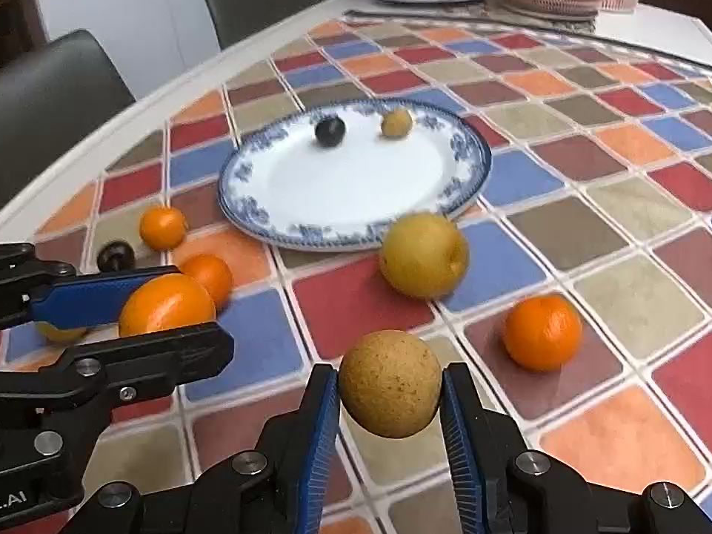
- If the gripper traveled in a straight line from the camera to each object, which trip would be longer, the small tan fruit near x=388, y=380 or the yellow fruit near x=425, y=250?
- The yellow fruit
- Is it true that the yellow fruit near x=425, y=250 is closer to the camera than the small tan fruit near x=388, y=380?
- No
